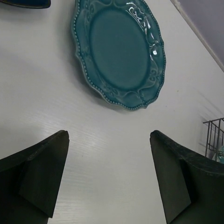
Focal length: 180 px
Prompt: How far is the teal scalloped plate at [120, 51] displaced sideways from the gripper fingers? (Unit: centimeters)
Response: Right 1.3 cm

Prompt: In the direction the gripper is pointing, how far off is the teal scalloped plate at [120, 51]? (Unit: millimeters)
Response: 188 mm

